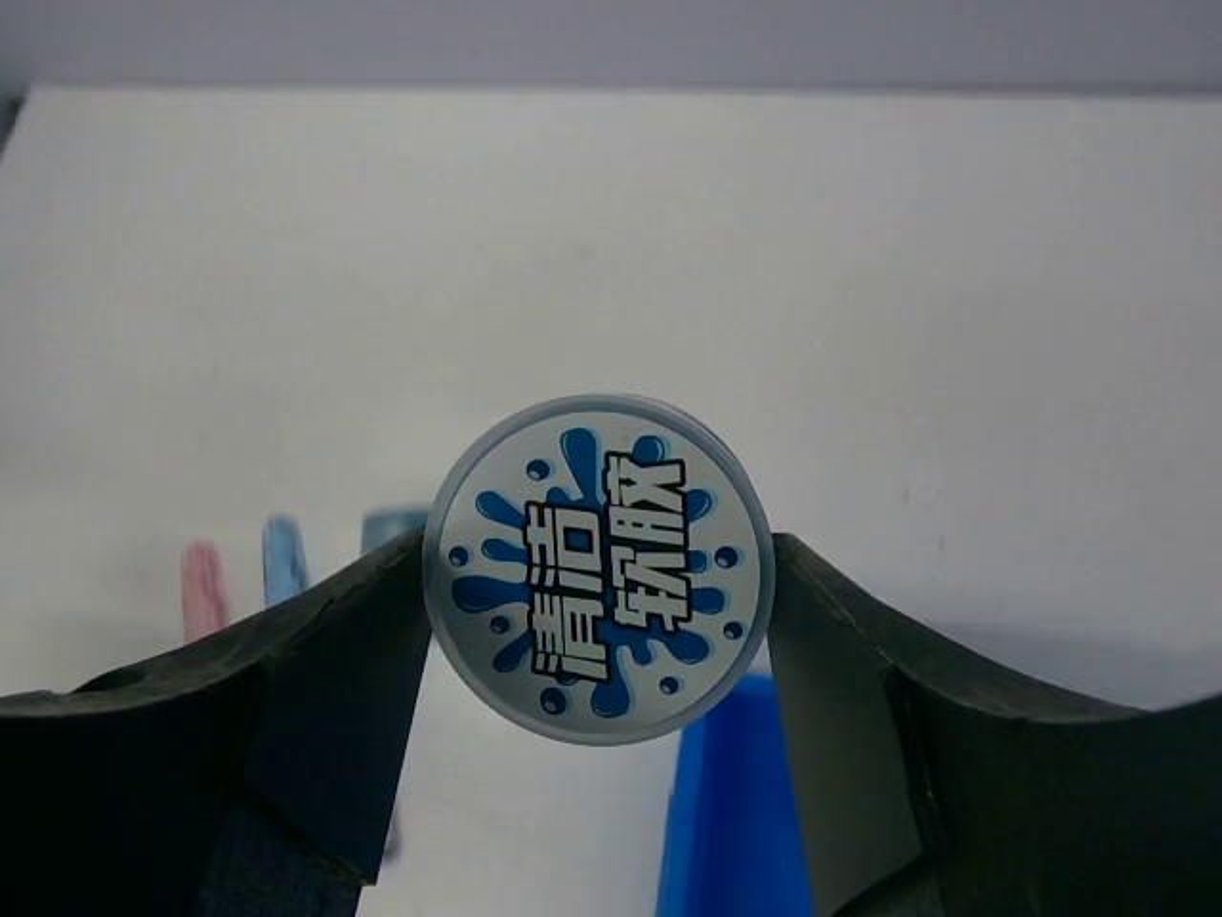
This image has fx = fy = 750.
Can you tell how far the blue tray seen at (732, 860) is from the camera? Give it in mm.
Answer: 408 mm.
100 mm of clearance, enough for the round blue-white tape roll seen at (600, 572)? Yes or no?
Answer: Yes.
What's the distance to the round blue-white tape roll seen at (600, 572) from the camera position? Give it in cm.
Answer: 13.1 cm.
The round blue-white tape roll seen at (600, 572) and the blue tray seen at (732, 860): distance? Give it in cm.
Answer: 34.9 cm.
